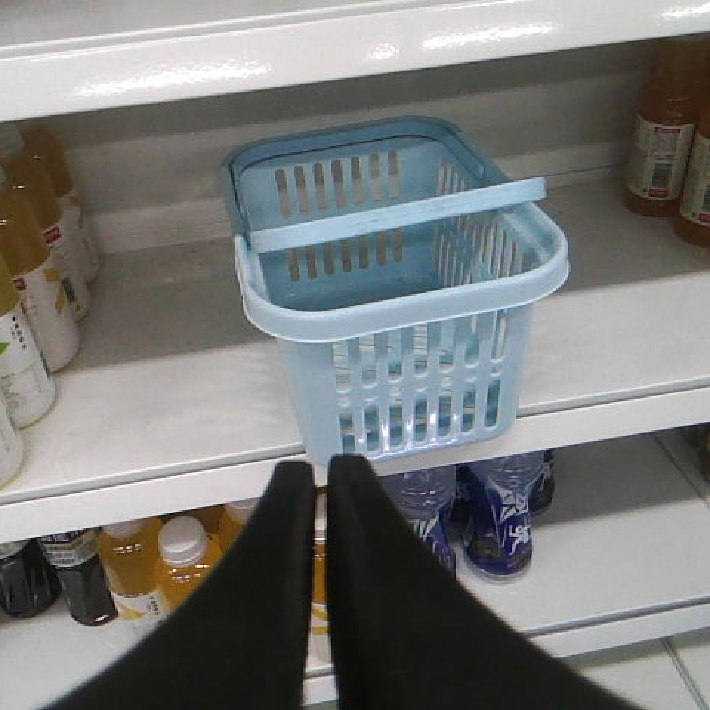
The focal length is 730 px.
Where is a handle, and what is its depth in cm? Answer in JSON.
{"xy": [524, 191], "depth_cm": 40.6}
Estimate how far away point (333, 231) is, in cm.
39.5
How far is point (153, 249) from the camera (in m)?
0.798
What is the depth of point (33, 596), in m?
0.766
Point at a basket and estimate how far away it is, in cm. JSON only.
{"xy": [397, 262], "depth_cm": 67.8}
